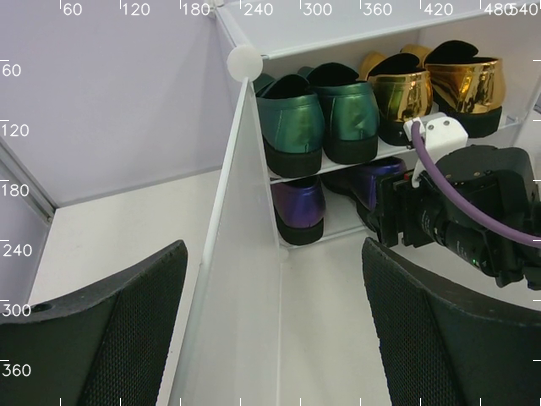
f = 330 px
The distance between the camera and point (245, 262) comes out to 26.2 centimetres.
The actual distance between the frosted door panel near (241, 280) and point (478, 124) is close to 41.7 centimetres.
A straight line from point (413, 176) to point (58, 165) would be 66.3 centimetres long.
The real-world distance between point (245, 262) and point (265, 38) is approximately 27.2 centimetres.
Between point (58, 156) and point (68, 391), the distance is 71.4 centimetres.
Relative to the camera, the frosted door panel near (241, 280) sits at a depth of 24.2 centimetres.
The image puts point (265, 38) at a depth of 38.8 centimetres.
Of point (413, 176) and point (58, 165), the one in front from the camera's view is point (413, 176).
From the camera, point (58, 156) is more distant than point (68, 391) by 58.5 centimetres.
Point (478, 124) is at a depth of 46.2 centimetres.
